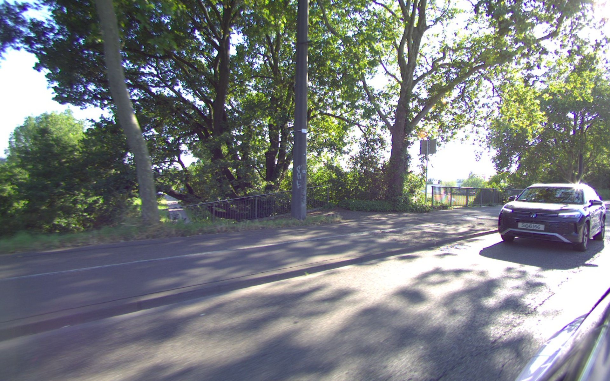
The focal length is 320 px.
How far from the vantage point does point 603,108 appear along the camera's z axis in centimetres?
3266

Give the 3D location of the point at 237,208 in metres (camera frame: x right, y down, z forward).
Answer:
(-2.85, 0.93, 14.20)

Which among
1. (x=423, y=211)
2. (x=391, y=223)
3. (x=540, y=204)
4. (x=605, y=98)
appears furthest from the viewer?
(x=605, y=98)

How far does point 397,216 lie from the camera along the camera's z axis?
12361mm

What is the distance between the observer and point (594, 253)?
23.7 ft

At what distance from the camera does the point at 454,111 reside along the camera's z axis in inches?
711

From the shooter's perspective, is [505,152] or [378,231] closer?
[378,231]

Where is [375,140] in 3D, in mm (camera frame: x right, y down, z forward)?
(4754, -2835, 20158)

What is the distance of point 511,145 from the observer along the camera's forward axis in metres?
37.3

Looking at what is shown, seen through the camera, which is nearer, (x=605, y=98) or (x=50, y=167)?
(x=50, y=167)

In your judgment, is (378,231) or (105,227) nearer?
(105,227)

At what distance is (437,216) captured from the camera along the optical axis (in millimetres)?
12788

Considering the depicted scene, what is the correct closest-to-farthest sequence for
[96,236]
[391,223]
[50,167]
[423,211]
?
1. [96,236]
2. [391,223]
3. [423,211]
4. [50,167]

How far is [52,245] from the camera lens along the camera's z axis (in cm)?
569

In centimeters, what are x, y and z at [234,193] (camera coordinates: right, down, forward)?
(-340, 32, 1618)

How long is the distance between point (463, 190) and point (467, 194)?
22.4 inches

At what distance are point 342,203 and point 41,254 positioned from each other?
12103 millimetres

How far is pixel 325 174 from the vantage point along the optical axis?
19885mm

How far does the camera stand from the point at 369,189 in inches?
657

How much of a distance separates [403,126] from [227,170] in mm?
10509

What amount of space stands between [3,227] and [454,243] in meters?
13.7

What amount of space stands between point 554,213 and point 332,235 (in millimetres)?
5430

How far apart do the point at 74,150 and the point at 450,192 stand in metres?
20.2
